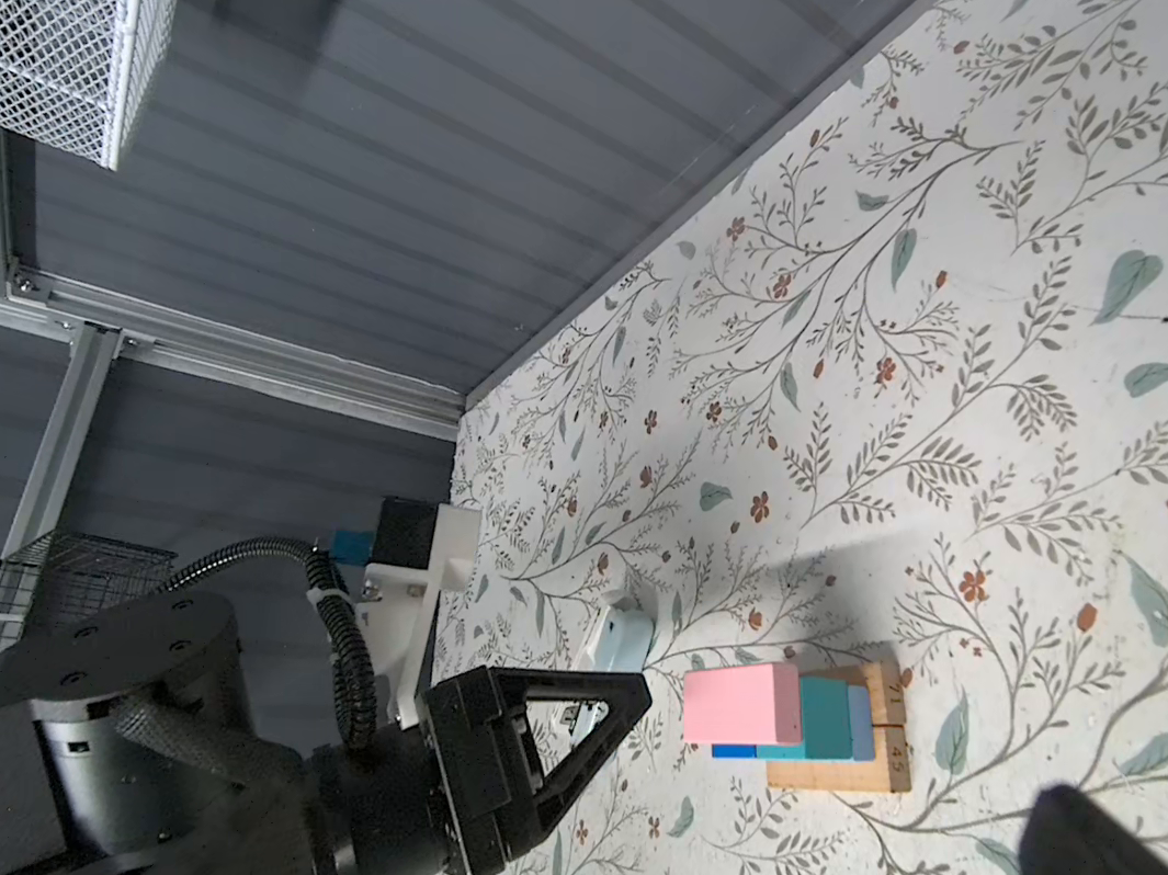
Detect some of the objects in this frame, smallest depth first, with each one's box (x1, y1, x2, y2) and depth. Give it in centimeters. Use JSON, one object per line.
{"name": "pink block", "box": [683, 661, 803, 746], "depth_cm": 30.4}
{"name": "teal block", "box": [757, 677, 853, 761], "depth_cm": 30.9}
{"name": "wooden block", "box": [767, 726, 911, 794], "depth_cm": 31.7}
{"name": "wooden block", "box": [808, 661, 906, 728], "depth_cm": 33.0}

